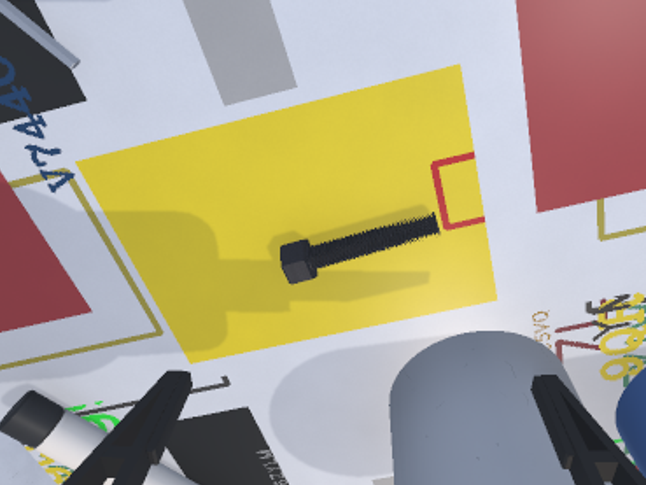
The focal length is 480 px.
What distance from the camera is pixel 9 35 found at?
0.422 ft

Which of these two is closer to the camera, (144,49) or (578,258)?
(144,49)

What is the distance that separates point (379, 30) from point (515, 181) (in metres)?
0.061

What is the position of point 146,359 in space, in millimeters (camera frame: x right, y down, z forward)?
(-64, 42, 186)

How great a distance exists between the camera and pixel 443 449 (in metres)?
0.140

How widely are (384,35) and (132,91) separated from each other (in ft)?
0.232

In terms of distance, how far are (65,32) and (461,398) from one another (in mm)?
153

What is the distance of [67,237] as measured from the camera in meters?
0.160

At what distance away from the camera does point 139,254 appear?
0.532ft

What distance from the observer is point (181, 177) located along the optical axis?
0.146m

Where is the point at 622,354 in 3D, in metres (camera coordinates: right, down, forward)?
(0.113, 0.042, 0.172)

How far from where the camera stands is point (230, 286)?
16.6cm

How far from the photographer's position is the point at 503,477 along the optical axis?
125 millimetres

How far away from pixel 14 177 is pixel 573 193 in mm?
169

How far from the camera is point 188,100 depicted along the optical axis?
13.4 cm

